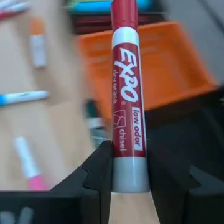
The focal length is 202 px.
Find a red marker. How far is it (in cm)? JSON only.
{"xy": [127, 93], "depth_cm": 10.4}
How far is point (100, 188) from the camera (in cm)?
6.0
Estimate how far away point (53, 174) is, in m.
0.234
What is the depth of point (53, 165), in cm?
23.8
